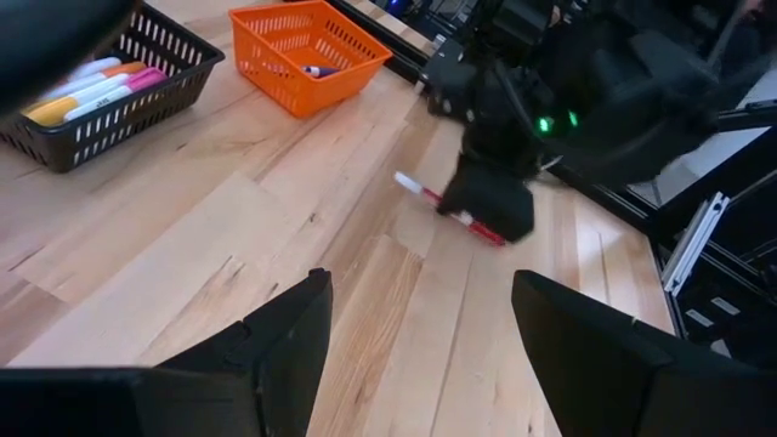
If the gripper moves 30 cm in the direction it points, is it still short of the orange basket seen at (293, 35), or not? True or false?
True
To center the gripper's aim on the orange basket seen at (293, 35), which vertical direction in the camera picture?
Head up to aim at the orange basket seen at (293, 35).
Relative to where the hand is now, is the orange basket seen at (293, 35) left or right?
Looks like left.
